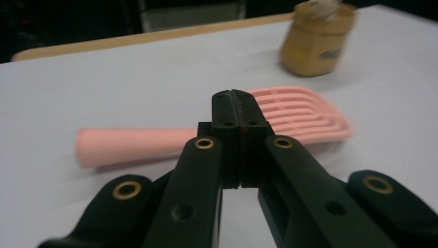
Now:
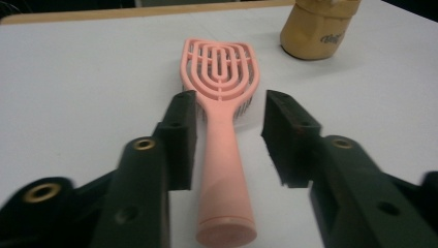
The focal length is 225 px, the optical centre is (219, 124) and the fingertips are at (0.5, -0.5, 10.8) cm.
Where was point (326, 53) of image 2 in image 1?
[325, 69]
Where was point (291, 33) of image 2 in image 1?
[289, 51]
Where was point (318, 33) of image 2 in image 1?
[316, 50]
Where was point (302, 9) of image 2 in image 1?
[297, 29]
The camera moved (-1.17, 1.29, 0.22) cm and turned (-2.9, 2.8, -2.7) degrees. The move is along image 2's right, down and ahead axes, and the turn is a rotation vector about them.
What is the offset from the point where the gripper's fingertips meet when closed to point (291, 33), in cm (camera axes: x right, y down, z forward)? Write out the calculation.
Match in image 1: (289, 51)
Lens distortion: small
With the camera's turn undone = (289, 51) rotated by (2.9, -2.8, 2.7) degrees = (282, 43)
Shift in y = 43 - 33 = 10 px
Pixels from centre = 43 - 124 = -81 px
Depth = (focal length × move down - pixels from centre × move ahead) / shift = (225 × 1.29 - (-81) × 0.22) / 10 = (290.25 - (-17.82)) / 10 = 308.07 / 10 = 30.8 cm
Right of the camera ≈ 10.0 cm
Down from the camera ≈ -12.5 cm
From the fingertips = (right, down, depth) - fingertips = (10.0, -12.5, 30.8) - (0.5, -0.5, 10.8) = (9.5, -12.0, 20.0) cm
Is that point where the fingertips would close? no
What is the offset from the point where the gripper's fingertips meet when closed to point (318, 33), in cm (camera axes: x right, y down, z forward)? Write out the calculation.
Match in image 1: (316, 50)
Lens distortion: small
With the camera's turn undone = (316, 50) rotated by (2.9, -2.8, 2.7) degrees = (308, 43)
Shift in x = 308 - 318 = -10 px
Pixels from centre = 308 - 219 = 89 px
Depth = (focal length × move right - pixels from centre × move ahead) / shift = (225 × (-1.17) - 89 × 0.22) / (-10) = (-263.25 - 19.58) / (-10) = -282.83 / (-10) = 28.3 cm
Right of the camera ≈ 12.6 cm
Down from the camera ≈ -11.5 cm
From the fingertips = (right, down, depth) - fingertips = (12.6, -11.5, 28.3) - (0.5, -0.5, 10.8) = (12.1, -11.0, 17.5) cm
Is that point where the fingertips would close? no
